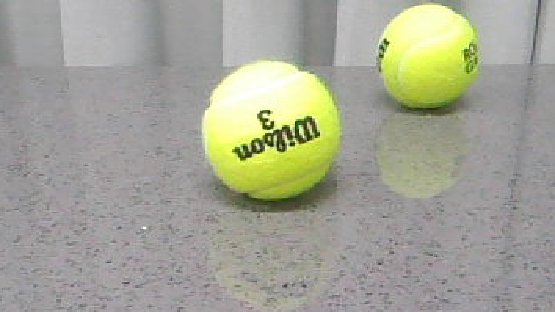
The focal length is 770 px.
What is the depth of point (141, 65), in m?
0.66
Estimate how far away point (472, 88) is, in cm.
57.6
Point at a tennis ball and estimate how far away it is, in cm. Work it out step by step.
Pixel: (272, 118)
Edges: (243, 194), (297, 68)
Apparent size = √((297 - 243)² + (194 - 68)²) = 137 px
Actual size ≈ 6.6 cm
Depth = focal length · actual size / apparent size = 770 · 6.6 / 137 = 37.1 cm
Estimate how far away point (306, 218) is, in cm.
37.2
